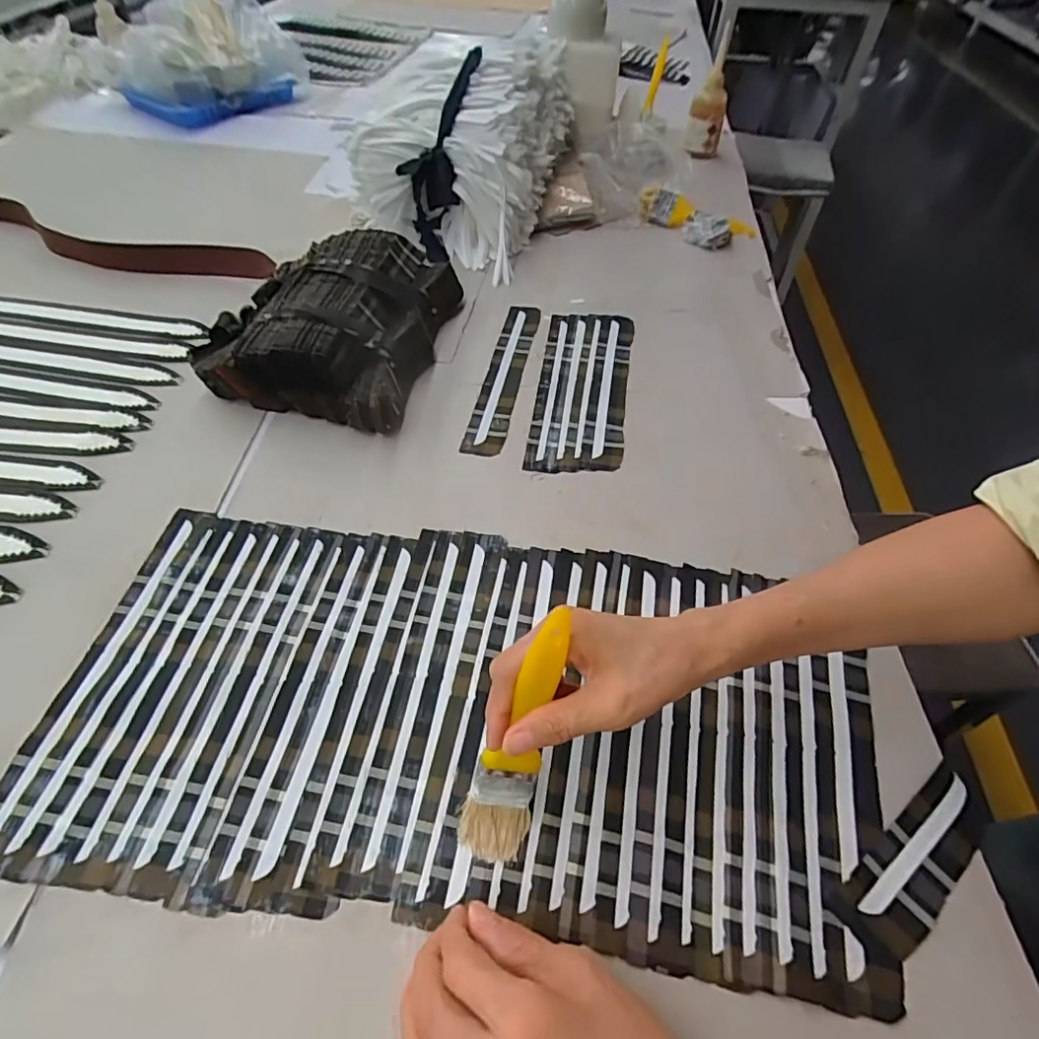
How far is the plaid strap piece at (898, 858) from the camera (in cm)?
32.9
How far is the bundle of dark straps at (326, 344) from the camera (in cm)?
61.3
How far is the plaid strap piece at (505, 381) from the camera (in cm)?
62.1
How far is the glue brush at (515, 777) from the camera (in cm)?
30.7
